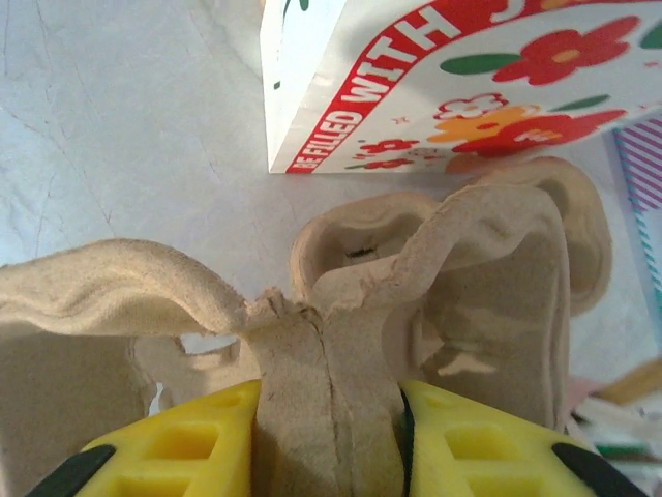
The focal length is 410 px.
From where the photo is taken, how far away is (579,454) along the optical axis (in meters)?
0.061

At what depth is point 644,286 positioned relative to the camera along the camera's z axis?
41.2cm

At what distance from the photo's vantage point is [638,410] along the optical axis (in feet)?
0.649

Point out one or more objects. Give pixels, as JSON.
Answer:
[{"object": "brown pulp cup carrier", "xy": [485, 269]}]

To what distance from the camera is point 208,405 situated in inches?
3.10

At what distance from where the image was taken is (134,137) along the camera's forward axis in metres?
0.285

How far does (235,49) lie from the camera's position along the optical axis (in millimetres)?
308

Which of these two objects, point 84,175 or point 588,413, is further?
point 84,175

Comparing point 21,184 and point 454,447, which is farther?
point 21,184

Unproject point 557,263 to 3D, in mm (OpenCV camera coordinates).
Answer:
(65, 4, 114)

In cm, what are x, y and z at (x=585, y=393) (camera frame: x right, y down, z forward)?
(15.1, 8.4, 23.4)

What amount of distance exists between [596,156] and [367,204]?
11.44 inches

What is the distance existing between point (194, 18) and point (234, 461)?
0.326 metres

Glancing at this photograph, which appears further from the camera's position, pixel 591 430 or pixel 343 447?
pixel 591 430

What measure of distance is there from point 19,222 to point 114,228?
57 mm

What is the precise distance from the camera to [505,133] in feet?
0.775

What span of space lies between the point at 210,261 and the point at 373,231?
0.123 meters

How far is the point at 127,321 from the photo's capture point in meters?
0.087
